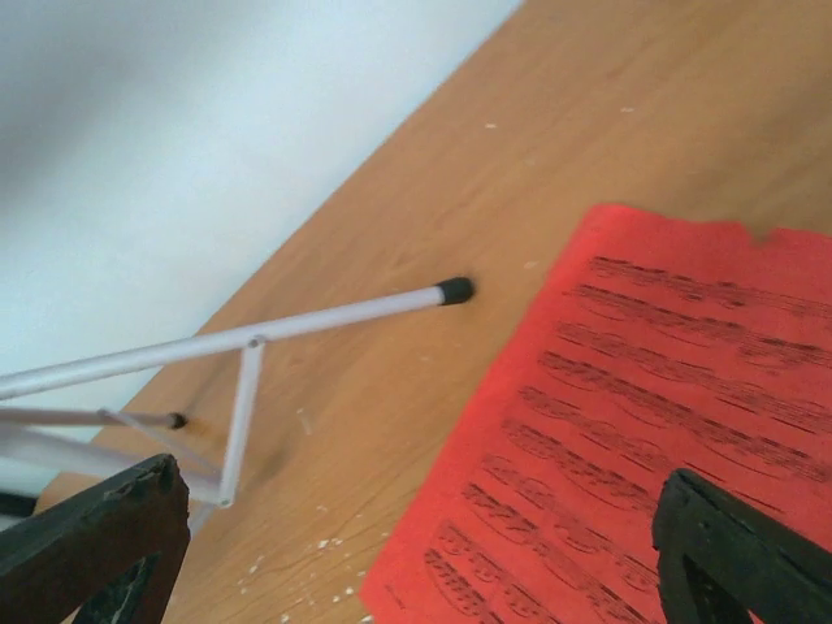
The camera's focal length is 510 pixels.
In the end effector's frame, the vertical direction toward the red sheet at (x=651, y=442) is down.
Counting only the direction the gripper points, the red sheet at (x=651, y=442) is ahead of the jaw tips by 12 cm.
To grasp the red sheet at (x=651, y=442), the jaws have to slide right.
